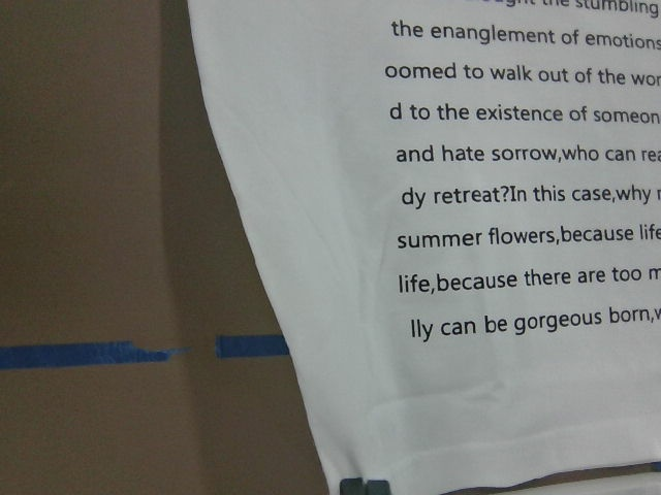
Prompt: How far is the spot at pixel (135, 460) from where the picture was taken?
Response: The camera is 21.4 cm from the spot at pixel (135, 460).

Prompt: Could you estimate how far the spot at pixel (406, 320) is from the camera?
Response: It's 23.6 cm away.

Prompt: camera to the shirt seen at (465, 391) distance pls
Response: The depth is 24.0 cm.

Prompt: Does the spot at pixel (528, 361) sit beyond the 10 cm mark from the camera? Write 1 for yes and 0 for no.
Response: 1

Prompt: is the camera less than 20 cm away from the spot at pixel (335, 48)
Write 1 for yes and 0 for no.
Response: 0

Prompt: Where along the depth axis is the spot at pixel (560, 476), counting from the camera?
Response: Its depth is about 24.5 cm.

